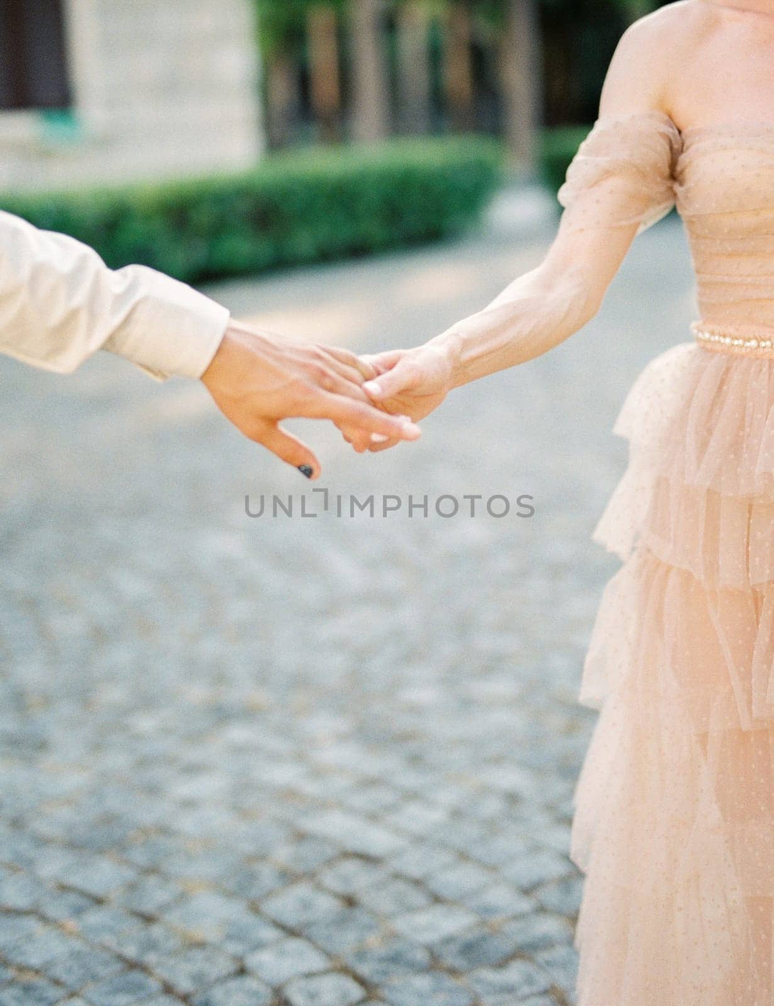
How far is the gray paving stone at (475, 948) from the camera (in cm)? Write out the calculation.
Edges: (436, 957), (514, 949)
Real span ≈ 16.8 cm
Span in pixels = √((514 − 436)² + (957 − 949)²) = 78 px
Focal length ≈ 1210 px
Distance = focal length × real span / span in pixels = 1210 × 16.8 / 78 = 260.6 cm
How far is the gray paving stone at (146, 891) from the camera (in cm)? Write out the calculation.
Edges: (115, 894), (185, 894)
Real span ≈ 16.3 cm
Span in pixels = 185 − 115 = 70 px
Distance = focal length × real span / span in pixels = 1210 × 16.3 / 70 = 281.8 cm
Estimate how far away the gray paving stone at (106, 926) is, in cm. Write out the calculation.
Edges: (77, 917), (144, 935)
Real span ≈ 15.6 cm
Span in pixels = √((144 − 77)² + (935 − 917)²) = 69 px
Distance = focal length × real span / span in pixels = 1210 × 15.6 / 69 = 273.6 cm
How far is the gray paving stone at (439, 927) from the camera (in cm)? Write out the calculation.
Edges: (391, 930), (475, 913)
Real span ≈ 19.1 cm
Span in pixels = √((475 − 391)² + (930 − 913)²) = 86 px
Distance = focal length × real span / span in pixels = 1210 × 19.1 / 86 = 268.7 cm
